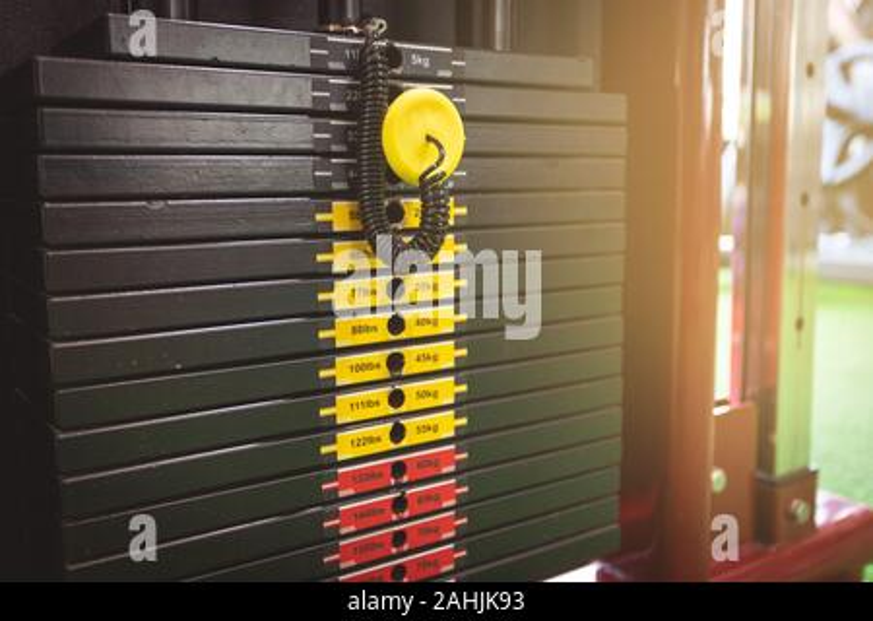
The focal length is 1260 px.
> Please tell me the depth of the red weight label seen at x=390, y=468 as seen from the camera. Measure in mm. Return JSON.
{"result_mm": 850}
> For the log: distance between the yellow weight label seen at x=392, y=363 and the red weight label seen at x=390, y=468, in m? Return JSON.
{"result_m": 0.072}
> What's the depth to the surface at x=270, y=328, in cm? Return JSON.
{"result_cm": 79.0}
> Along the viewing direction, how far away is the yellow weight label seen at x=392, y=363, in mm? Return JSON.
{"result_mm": 837}
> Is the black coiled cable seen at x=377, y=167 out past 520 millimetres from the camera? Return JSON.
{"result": true}
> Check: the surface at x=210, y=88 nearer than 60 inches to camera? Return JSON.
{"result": true}
